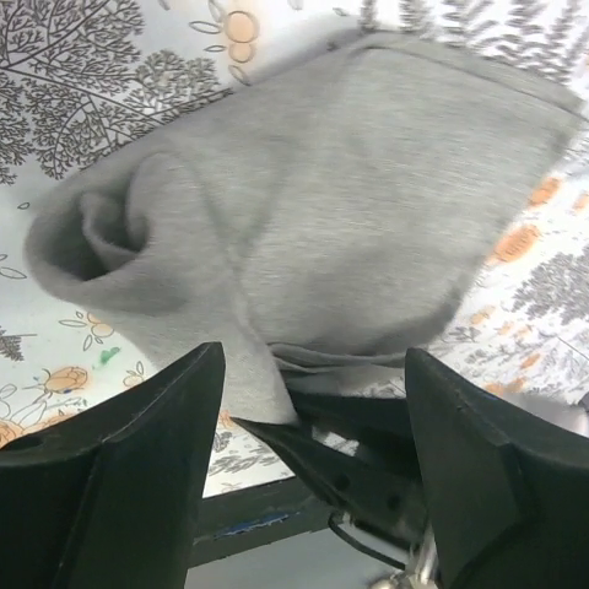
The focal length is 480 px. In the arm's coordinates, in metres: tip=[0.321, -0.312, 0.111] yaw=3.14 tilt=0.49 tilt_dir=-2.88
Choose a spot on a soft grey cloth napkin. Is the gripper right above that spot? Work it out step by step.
Soft grey cloth napkin: at (308, 223)
Where the gripper would land: (227, 227)
Gap right in the picture ≈ 0.039 m
Gap up in the picture ≈ -0.013 m
Picture right, in the arm's axes = (cos(yaw), sin(yaw)) = (cos(3.14), sin(3.14)) = (-1.000, 0.002)
Picture up, in the arm's axes = (-sin(yaw), cos(yaw)) = (-0.002, -1.000)
Move = gap right × picture right + gap up × picture up = 0.039 × (-1.000, 0.002) + (-0.013) × (-0.002, -1.000) = (-0.039, 0.013) m
Goal = tip + move = (0.321, -0.312) + (-0.039, 0.013) = (0.282, -0.299) m
Length of the move = √((-0.039)² + 0.013²) = 0.041 m
Lined up (within 0.02 m)? 0.041 ≥ 0.02, so no
